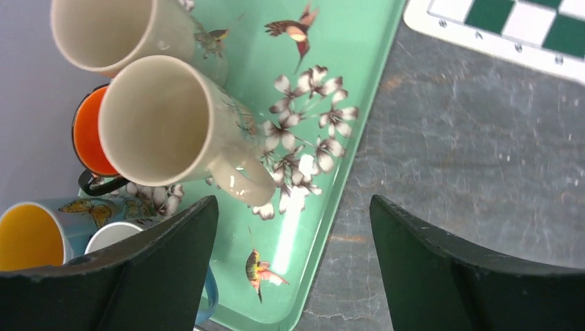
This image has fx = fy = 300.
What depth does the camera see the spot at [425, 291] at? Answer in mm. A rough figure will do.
About 86 millimetres.

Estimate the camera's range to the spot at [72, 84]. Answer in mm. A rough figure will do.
About 348 millimetres.

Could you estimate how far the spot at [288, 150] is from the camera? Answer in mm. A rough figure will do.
About 328 millimetres.

